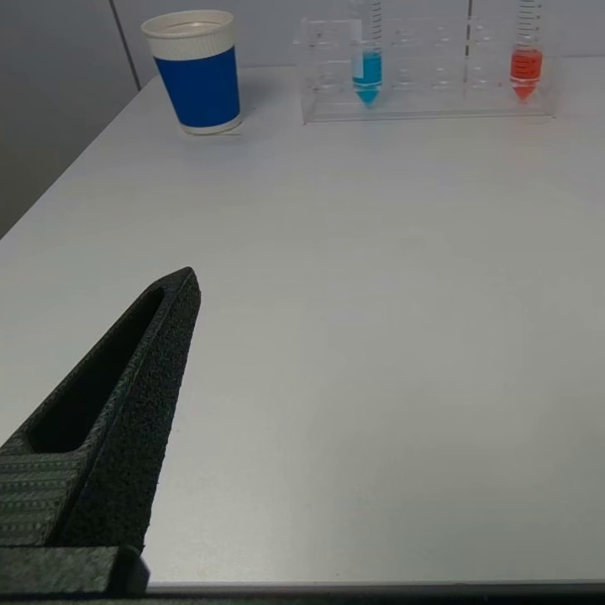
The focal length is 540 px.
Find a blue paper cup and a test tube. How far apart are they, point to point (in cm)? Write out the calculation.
Blue paper cup: pixel (192, 36), depth: about 45.1 cm
Test tube: pixel (368, 55), depth: about 50.5 cm
Gap in the image plane: about 14.7 cm
Depth gap = 50.5 - 45.1 = 5.4 cm
Total distance = sqrt(gap in the image plane^2 + depth gap^2) = sqrt(14.7^2 + 5.4^2) = 15.7 cm
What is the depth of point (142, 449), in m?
0.088
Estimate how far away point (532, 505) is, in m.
0.230
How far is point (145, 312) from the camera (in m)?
0.101
